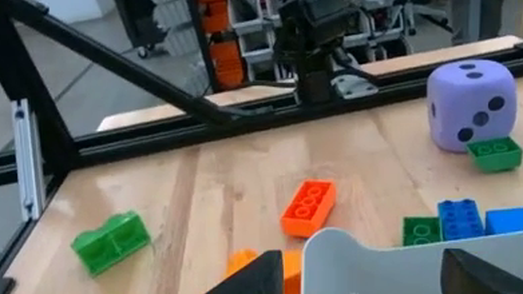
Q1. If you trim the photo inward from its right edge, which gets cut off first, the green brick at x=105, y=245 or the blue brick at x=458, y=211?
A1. the blue brick

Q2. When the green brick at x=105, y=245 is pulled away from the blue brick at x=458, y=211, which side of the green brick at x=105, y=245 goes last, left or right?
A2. right

